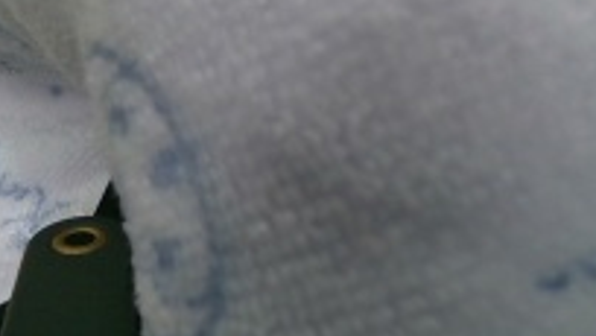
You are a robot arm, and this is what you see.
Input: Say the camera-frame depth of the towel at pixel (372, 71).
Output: roughly 4.9 cm
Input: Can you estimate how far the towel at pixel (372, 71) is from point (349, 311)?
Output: roughly 2.1 cm
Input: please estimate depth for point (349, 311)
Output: roughly 5.5 cm
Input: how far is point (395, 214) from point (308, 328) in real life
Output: roughly 1.3 cm
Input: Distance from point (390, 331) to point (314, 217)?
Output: roughly 1.2 cm
